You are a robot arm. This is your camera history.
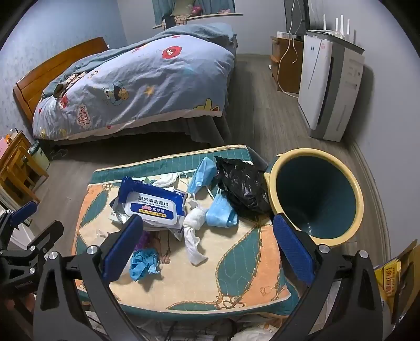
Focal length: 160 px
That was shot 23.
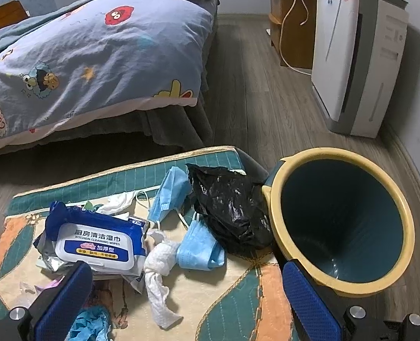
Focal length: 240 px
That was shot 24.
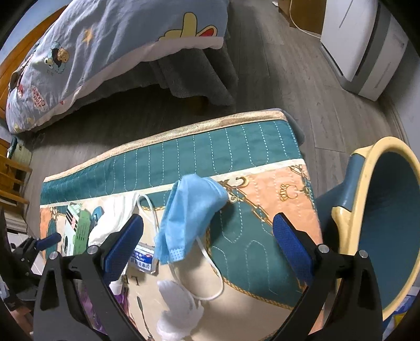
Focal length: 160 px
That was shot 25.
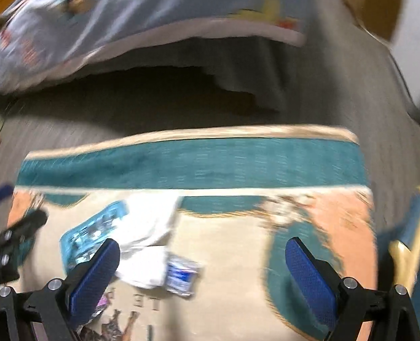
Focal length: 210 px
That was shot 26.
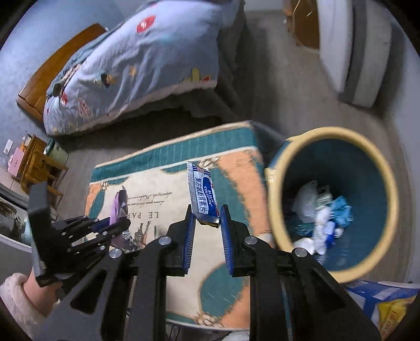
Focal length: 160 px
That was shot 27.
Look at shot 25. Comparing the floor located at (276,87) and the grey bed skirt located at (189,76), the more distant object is the floor.
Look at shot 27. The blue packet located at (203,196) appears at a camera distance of 12.4 cm.
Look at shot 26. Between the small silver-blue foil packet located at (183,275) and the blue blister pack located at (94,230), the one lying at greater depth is the blue blister pack.
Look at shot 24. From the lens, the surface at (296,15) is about 102.5 cm away.
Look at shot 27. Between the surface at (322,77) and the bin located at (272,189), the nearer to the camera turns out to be the bin located at (272,189).
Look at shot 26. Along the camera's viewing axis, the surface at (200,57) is 34.1 cm out.
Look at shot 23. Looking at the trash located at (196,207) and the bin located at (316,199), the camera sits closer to the trash.
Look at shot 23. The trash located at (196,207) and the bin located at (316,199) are 40.0 cm apart.
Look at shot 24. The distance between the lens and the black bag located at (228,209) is 29.1 cm.
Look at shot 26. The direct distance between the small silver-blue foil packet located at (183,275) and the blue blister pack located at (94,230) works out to 10.5 cm.
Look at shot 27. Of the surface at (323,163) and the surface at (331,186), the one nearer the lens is the surface at (323,163).
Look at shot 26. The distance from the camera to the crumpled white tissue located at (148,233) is 16.4 cm.
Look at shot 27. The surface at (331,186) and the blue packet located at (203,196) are 39.5 cm apart.
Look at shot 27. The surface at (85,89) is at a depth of 54.4 cm.
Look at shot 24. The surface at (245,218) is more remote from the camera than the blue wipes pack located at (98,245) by 4.5 cm.
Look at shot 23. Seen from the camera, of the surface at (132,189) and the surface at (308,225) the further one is the surface at (308,225).
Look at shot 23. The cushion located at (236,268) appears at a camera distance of 25.0 cm.
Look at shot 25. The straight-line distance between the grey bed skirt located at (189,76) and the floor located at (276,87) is 33.4 cm.
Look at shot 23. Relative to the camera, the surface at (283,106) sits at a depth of 101.7 cm.
